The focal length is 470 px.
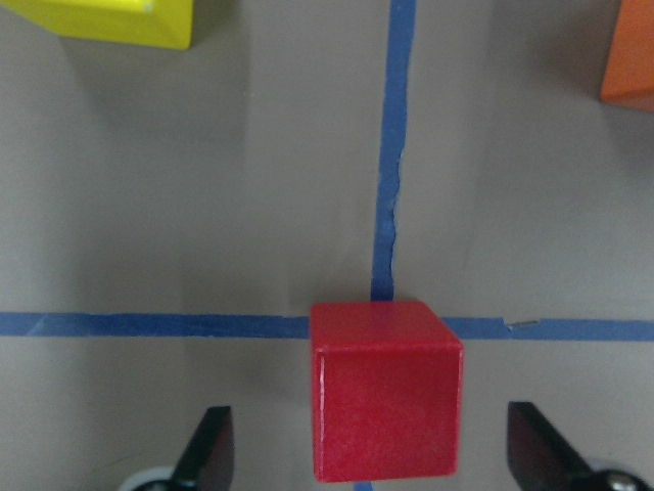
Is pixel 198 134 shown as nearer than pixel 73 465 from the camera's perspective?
Yes

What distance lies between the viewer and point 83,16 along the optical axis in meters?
0.140

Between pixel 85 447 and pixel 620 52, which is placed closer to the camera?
pixel 620 52

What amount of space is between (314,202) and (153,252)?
6.7 cm

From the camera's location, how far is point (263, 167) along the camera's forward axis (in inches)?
7.30

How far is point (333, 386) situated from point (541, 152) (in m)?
0.125

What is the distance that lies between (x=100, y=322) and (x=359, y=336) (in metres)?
0.108

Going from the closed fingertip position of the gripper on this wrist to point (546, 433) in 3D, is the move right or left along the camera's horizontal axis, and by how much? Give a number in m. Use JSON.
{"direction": "right", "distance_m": 0.044}

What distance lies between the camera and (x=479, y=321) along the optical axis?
0.205 metres

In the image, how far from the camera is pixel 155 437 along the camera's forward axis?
203 millimetres

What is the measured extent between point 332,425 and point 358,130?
0.109m

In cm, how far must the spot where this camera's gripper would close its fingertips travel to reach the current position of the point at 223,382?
7.0

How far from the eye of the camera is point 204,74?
17.7cm

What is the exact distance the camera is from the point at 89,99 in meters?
0.176

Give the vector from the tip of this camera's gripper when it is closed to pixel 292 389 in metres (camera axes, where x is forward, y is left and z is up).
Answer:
(0.044, 0.028, -0.003)

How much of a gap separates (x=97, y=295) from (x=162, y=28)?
0.106m

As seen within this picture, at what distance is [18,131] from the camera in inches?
6.93

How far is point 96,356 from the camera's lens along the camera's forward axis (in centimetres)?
19.4

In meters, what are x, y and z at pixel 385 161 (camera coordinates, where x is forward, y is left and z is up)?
(0.189, -0.022, 0.034)

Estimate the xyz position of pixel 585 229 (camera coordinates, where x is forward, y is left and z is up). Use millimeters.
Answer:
(200, -108, 8)

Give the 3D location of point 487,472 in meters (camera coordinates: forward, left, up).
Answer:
(0.219, -0.073, -0.104)

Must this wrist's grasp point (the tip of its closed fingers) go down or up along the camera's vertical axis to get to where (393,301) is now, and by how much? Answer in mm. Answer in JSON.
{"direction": "up", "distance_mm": 35}

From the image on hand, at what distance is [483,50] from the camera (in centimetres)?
18.3

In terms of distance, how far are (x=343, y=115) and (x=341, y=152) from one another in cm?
1.4
